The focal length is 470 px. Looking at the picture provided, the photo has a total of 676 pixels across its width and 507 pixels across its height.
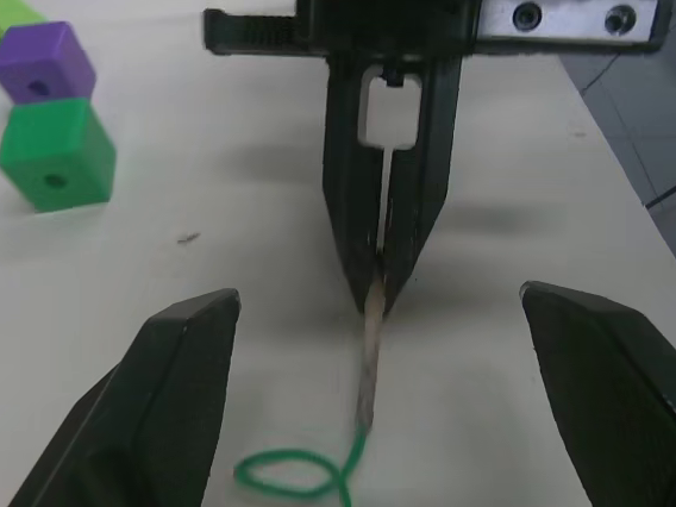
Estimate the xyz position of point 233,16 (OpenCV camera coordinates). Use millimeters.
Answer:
(-33, -76, 149)

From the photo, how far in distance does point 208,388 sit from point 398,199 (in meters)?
0.070

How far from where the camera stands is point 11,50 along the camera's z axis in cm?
19.4

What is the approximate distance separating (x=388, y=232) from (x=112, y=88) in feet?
0.563

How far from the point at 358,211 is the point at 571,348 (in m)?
0.065

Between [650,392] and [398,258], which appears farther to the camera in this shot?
[398,258]

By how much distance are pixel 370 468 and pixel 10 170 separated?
0.156 metres

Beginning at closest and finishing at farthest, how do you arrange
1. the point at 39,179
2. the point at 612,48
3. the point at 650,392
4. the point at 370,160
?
the point at 650,392, the point at 612,48, the point at 370,160, the point at 39,179

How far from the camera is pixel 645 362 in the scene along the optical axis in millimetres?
65

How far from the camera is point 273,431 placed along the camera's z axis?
5.07 inches

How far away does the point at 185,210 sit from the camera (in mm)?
179

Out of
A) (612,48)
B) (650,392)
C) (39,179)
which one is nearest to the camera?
(650,392)

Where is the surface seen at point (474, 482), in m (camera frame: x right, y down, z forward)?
(0.035, 0.058, 0.118)

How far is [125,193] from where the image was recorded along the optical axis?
0.610 feet

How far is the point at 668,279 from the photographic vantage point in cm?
15.2

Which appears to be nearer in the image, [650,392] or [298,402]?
[650,392]

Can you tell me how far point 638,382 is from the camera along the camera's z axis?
0.064 metres

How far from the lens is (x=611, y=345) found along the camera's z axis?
0.230 feet

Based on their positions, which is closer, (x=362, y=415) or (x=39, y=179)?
(x=362, y=415)

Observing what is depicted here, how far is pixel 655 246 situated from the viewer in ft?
0.522

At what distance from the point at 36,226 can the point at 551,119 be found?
21.3 cm

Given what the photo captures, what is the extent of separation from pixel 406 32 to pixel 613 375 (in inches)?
3.23

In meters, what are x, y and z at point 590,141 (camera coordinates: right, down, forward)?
(0.103, -0.046, 0.190)
